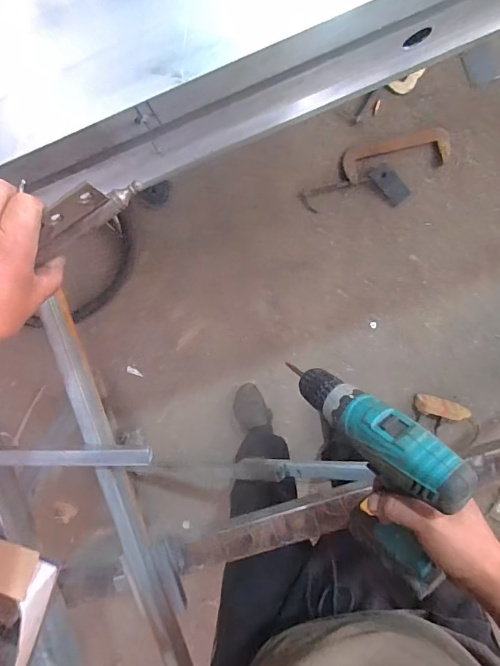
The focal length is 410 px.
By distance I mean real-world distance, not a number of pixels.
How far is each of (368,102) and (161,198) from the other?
28.10 inches

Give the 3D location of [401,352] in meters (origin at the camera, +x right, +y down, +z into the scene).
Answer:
(0.498, 0.066, 1.347)

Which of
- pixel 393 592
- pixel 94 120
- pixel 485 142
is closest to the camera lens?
pixel 94 120

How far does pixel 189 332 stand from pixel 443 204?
0.931 m

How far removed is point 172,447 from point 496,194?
1.342 metres

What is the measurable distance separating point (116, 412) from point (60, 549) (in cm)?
50.5

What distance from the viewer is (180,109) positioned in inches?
14.69

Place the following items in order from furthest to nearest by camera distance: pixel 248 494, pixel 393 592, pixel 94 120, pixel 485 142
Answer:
pixel 485 142 > pixel 248 494 > pixel 393 592 > pixel 94 120

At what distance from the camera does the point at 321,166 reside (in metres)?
1.325

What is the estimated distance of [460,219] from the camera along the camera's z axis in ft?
4.292

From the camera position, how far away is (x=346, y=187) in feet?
4.409

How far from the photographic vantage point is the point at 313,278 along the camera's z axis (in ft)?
4.439

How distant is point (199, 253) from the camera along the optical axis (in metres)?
1.385

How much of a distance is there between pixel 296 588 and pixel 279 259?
981 millimetres

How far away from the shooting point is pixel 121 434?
1363 millimetres

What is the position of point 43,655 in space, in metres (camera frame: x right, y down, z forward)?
(-0.277, 0.433, 0.550)

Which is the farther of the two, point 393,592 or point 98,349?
point 98,349

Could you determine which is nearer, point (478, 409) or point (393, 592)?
point (393, 592)

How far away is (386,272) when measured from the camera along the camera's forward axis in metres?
1.343

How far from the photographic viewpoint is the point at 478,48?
1206 mm

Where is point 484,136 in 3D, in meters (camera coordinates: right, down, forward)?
(0.727, -0.611, 1.269)

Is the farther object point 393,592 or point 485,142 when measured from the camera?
point 485,142

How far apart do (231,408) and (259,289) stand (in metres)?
0.420
